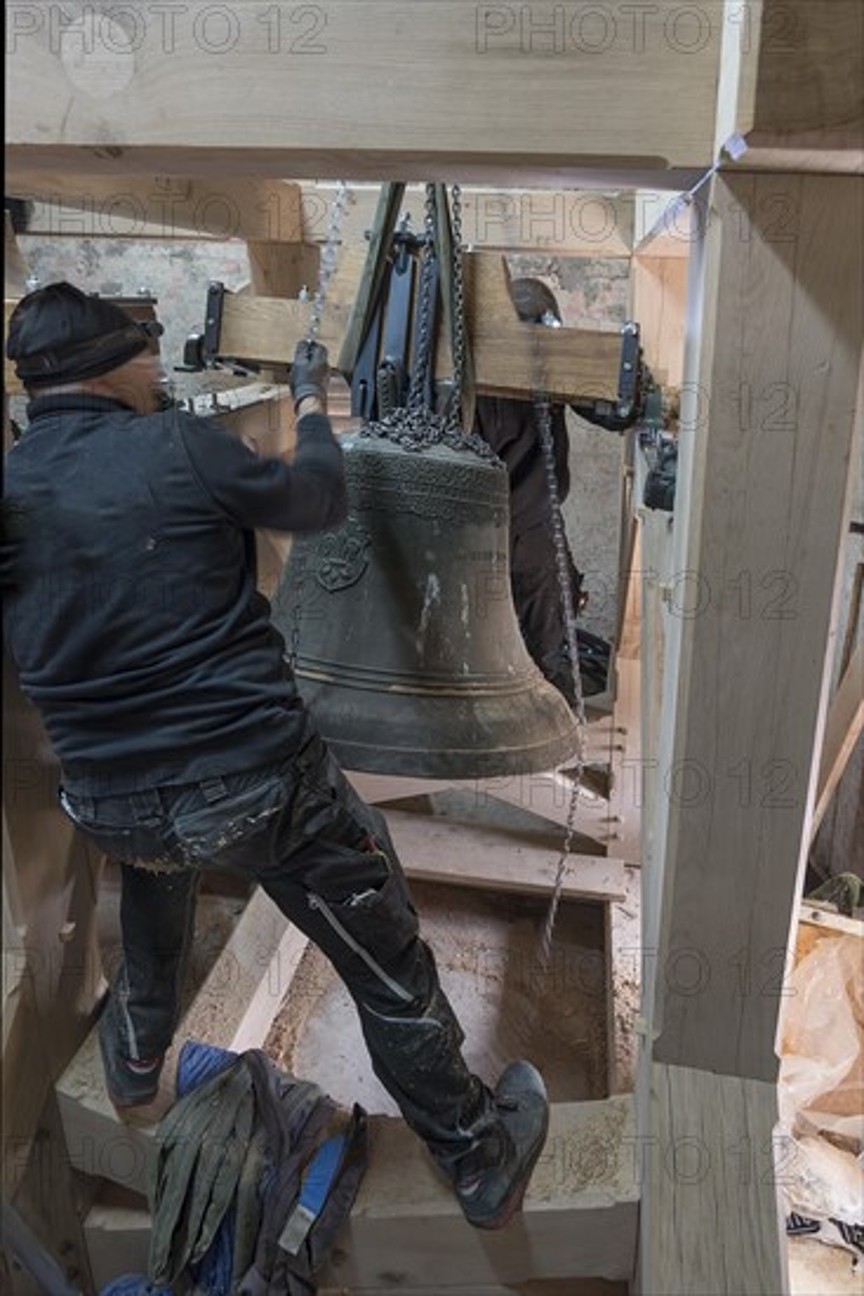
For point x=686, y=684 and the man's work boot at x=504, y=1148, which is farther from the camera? man's work boot at x=504, y=1148
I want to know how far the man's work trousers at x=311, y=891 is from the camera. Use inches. 97.5
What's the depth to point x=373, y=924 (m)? 2.478
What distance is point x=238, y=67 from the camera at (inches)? 77.0
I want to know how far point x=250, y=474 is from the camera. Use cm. 227.0
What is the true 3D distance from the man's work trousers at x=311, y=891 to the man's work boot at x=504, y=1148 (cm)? 55.3
